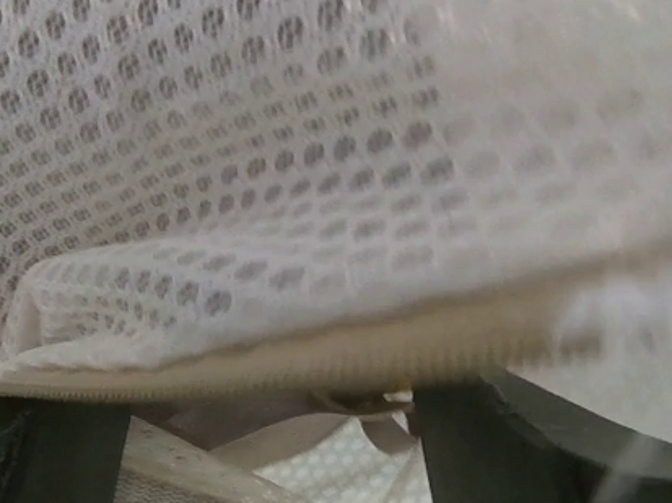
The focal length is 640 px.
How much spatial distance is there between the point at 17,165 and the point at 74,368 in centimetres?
3.9

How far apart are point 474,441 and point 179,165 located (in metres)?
0.069

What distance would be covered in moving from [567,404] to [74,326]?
3.28 inches

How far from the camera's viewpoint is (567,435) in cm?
8.4

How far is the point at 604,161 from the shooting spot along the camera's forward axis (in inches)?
4.07

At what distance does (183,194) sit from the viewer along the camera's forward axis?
0.376 feet

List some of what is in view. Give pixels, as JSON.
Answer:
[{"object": "round cream mesh laundry bag", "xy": [240, 113]}]

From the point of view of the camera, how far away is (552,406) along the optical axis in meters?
0.096

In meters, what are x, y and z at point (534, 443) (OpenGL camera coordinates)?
(0.025, -0.024, -0.082)

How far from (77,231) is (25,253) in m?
0.012

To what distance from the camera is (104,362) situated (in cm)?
10.4

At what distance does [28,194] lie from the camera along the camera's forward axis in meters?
0.115

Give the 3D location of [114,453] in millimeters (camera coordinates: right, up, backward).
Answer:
(-44, -40, -123)

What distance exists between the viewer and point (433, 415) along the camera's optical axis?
12.8 cm

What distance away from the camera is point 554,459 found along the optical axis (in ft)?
0.250
